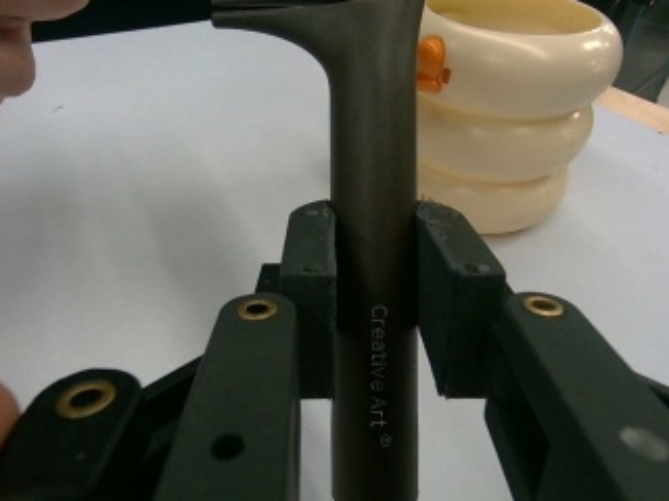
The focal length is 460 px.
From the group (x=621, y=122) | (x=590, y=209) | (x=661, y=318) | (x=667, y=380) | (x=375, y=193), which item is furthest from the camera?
(x=621, y=122)

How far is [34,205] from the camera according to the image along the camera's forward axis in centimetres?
25.2

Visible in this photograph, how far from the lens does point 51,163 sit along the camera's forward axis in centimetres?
28.2

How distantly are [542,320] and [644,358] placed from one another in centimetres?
15.7

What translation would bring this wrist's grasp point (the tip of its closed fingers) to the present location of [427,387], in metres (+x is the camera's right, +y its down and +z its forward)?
(0.026, 0.046, 0.062)

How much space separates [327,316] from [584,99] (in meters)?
0.18

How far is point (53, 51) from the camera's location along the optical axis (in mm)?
421

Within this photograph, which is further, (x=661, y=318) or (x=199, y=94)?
(x=199, y=94)

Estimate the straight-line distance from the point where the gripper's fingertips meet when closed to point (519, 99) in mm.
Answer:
118

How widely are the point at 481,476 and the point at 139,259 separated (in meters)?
0.18

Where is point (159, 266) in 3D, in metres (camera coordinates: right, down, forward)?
(-0.084, 0.008, 0.219)

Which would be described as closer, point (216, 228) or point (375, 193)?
point (375, 193)

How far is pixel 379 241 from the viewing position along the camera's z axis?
0.292 ft

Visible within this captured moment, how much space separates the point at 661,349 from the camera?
18.8 centimetres

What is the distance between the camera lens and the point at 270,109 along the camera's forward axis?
1.128 feet

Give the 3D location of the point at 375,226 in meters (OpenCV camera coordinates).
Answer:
(0.008, -0.005, 0.088)

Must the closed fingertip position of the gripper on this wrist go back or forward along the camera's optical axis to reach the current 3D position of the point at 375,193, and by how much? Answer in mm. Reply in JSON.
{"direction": "back", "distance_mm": 24}

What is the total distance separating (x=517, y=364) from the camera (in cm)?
6.4

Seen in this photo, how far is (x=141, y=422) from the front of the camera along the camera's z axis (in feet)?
0.20

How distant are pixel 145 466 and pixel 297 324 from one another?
2.8 cm

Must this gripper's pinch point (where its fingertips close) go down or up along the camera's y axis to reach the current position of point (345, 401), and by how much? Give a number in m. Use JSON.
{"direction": "down", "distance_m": 0.025}

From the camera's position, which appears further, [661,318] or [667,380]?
[661,318]

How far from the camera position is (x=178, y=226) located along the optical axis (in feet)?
0.79

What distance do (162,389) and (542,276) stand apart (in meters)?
0.20

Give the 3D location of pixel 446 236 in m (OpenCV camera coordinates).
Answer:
(0.021, -0.003, 0.084)

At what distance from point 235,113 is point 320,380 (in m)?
0.29

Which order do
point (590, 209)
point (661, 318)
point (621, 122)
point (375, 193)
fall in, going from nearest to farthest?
point (375, 193)
point (661, 318)
point (590, 209)
point (621, 122)
